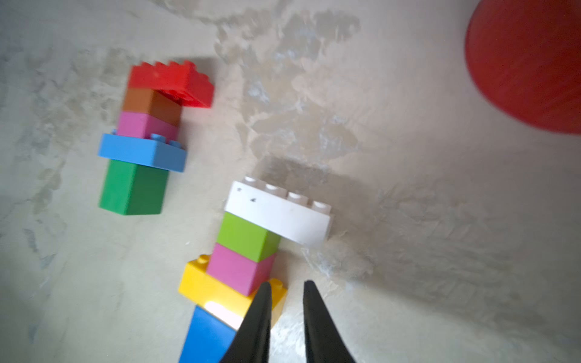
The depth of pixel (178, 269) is 176 millimeters.
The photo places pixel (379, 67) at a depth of 145 millimeters.
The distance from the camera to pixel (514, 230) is 112 millimeters.
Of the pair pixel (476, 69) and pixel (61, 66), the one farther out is pixel (61, 66).
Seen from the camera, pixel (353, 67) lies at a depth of 151 millimeters.
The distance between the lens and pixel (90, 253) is 210 millimeters.
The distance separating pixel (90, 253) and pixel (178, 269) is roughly 115 millimeters.
